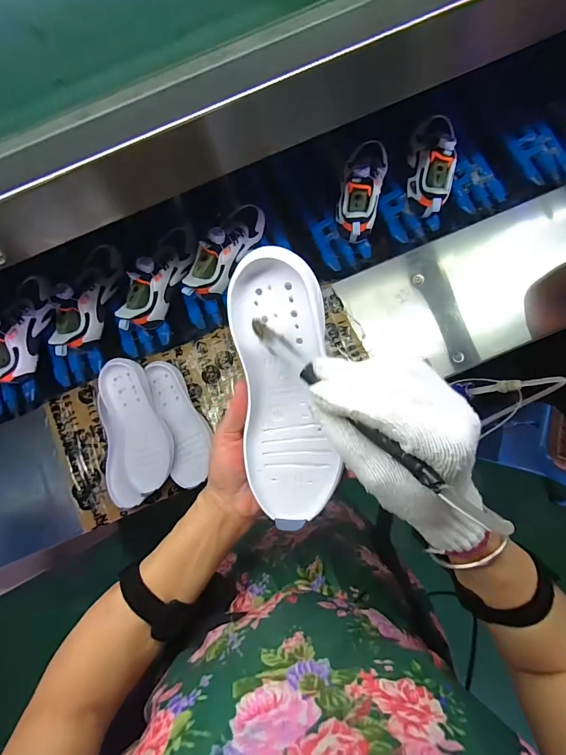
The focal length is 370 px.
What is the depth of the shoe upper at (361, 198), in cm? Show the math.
Edges: (374, 139), (349, 242)
Real span ≈ 19.5 cm
Span in pixels = √((374 - 349)² + (242 - 139)²) = 106 px
Distance = focal length × real span / span in pixels = 370 × 19.5 / 106 = 68.1 cm
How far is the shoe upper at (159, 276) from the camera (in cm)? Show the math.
Edges: (180, 227), (133, 324)
Real span ≈ 19.5 cm
Span in pixels = √((180 - 133)² + (324 - 227)²) = 108 px
Distance = focal length × real span / span in pixels = 370 × 19.5 / 108 = 66.8 cm
